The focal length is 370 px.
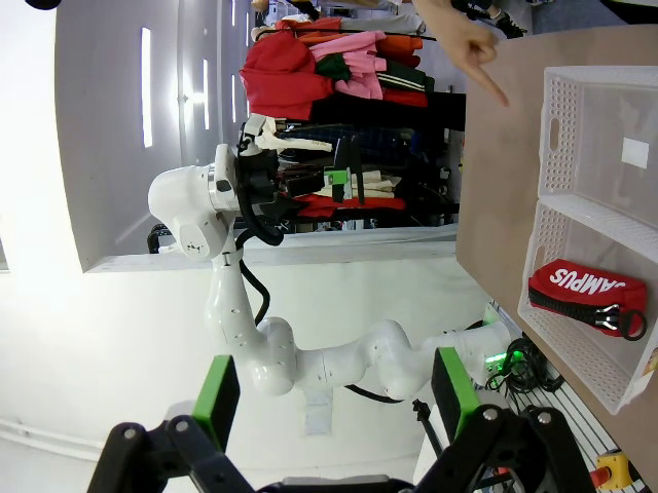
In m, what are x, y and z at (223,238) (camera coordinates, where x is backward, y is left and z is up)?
(-0.647, 0.189, 0.022)

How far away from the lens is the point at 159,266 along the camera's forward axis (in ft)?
6.268

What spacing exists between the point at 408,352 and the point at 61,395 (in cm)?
266.4

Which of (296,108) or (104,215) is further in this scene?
(104,215)

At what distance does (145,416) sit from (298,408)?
110.1 cm

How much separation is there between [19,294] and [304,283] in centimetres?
191.4

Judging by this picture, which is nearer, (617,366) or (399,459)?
(617,366)

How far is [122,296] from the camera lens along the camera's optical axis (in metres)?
1.894

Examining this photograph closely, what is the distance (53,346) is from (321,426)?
1950mm

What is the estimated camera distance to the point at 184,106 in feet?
12.074

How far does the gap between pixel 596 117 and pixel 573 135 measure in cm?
5.5

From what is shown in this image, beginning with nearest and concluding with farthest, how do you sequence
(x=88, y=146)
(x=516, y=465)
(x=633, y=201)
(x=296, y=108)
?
1. (x=516, y=465)
2. (x=633, y=201)
3. (x=296, y=108)
4. (x=88, y=146)

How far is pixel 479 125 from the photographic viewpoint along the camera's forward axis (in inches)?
32.69

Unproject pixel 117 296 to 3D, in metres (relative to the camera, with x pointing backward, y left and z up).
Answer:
(-1.891, 1.213, -0.260)

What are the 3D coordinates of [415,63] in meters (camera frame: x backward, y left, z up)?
(-1.747, -0.450, 0.981)

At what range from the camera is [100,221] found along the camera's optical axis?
203.9cm

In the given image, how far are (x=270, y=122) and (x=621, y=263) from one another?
5.452 feet

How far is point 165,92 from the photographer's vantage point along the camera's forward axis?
10.043 feet

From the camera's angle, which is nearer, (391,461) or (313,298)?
(313,298)

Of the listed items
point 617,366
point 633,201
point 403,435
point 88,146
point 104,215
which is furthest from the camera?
point 403,435

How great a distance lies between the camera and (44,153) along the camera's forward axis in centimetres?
154.2

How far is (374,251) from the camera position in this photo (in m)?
2.141

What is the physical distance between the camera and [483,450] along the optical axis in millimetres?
82
